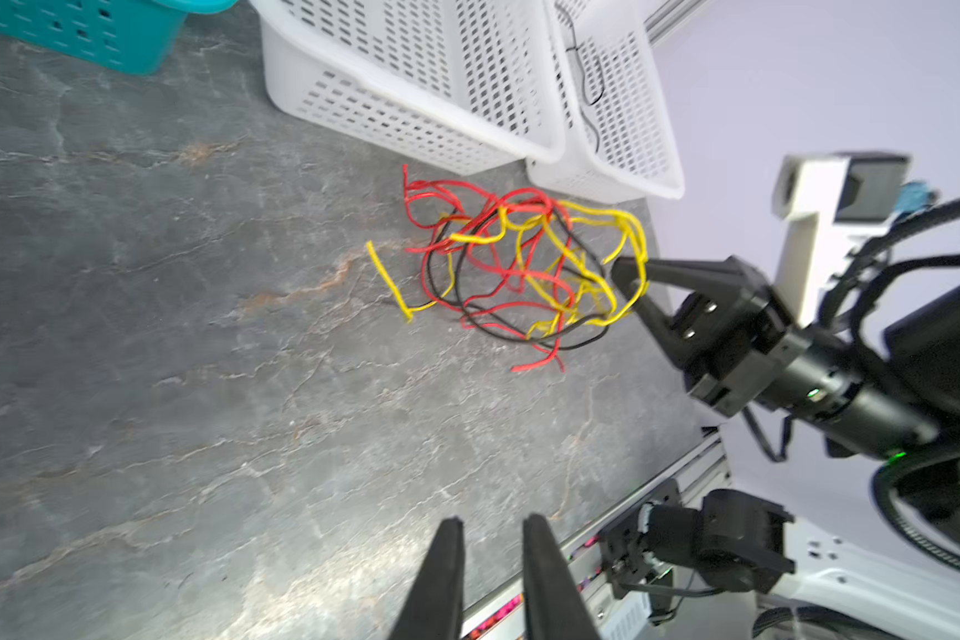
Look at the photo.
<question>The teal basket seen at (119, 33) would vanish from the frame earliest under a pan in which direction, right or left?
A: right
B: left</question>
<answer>A</answer>
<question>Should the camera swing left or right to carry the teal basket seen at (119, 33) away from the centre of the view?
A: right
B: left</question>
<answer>A</answer>
